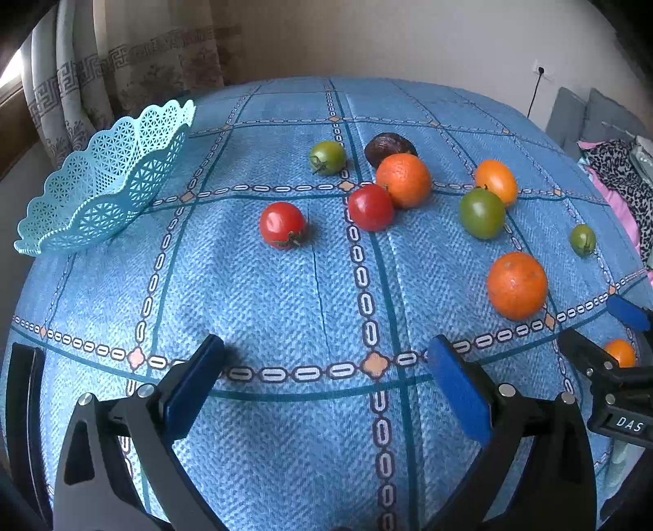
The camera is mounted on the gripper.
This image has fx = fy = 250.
**Question:** Please tell me the depth of the avocado near (x=390, y=148) as seen from the camera.
A) 16.3 cm B) 9.3 cm
**Answer:** A

**Question:** The orange near (x=403, y=180) is how far from the camera?
A) 14.5 cm B) 24.2 cm C) 67.2 cm D) 40.3 cm
**Answer:** A

**Question:** I want the one farther from the camera, pixel (x=236, y=71) or pixel (x=367, y=457).
A) pixel (x=236, y=71) B) pixel (x=367, y=457)
**Answer:** A

**Question:** How far off is pixel (x=289, y=231) from whoever took this picture?
A) 8.0 cm B) 13.6 cm C) 23.1 cm
**Answer:** B

